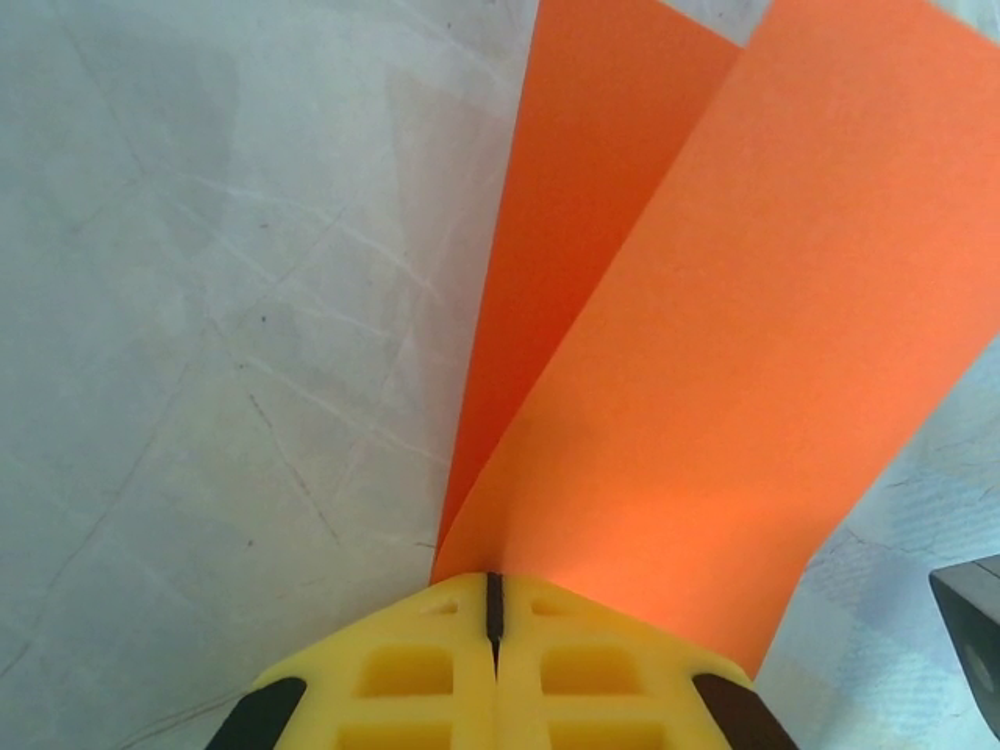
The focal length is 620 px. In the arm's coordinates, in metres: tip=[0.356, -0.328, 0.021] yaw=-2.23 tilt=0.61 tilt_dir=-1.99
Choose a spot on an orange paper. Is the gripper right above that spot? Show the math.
Orange paper: pixel (622, 78)
Where the gripper would land: (485, 599)
Error right in the picture ≈ 0.019 m
Error up in the picture ≈ 0.075 m
Picture right, in the arm's axes = (cos(yaw), sin(yaw)) = (cos(-2.23), sin(-2.23)) = (-0.612, -0.790)
Picture up, in the arm's axes = (-sin(yaw), cos(yaw)) = (0.790, -0.612)
Move = error right · picture right + error up · picture up = 0.019 · (-0.612, -0.790) + 0.075 · (0.790, -0.612) = (0.048, -0.061) m
New position = tip + move = (0.356, -0.328) + (0.048, -0.061) = (0.404, -0.389) m
Length of the move = √(0.048² + (-0.061)²) = 0.078 m
Lined up (within 0.02 m)? 0.078 ≥ 0.02, so no
